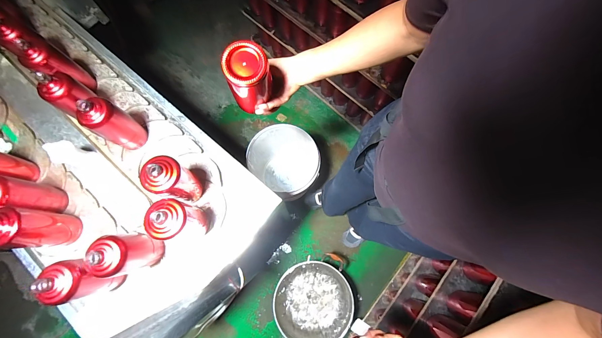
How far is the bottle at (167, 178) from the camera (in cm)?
60.9
